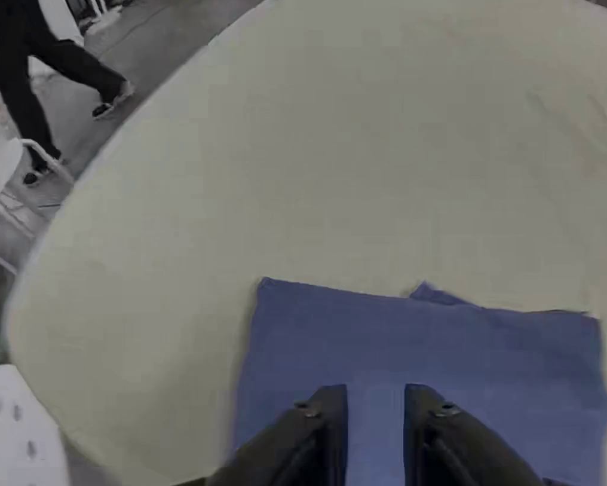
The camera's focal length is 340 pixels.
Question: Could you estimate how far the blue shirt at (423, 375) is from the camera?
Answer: roughly 21.6 centimeters

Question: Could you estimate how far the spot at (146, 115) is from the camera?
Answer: roughly 41.1 centimeters

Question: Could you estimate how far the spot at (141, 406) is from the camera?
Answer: roughly 23.6 centimeters

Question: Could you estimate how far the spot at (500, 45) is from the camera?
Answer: roughly 39.6 centimeters

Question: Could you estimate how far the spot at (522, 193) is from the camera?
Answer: roughly 27.3 centimeters

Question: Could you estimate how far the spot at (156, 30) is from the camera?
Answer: roughly 203.7 centimeters

